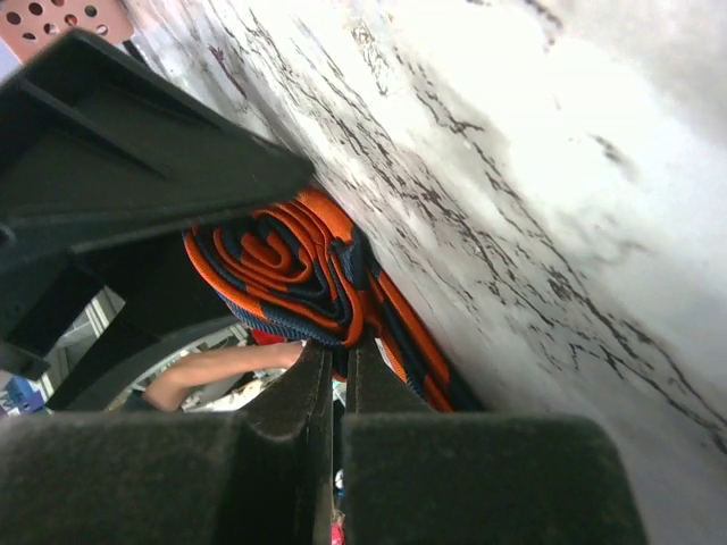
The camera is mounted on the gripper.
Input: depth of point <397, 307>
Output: From where the picture was taken, point <397, 307> is about 12.5 centimetres away.
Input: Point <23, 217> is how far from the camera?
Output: Measured from the camera, point <23, 217> is 10.7 centimetres away.
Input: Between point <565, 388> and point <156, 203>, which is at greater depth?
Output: Of point <565, 388> and point <156, 203>, the more distant from the viewpoint is point <156, 203>.
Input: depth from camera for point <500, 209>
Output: Along the camera's viewing axis, point <500, 209> is 6.1 centimetres out.
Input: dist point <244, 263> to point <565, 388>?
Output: The estimated distance from point <565, 388> to point <244, 263> is 9.8 centimetres.
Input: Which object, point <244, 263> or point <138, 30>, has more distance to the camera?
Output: Between point <138, 30> and point <244, 263>, the one that lies farther from the camera is point <138, 30>.
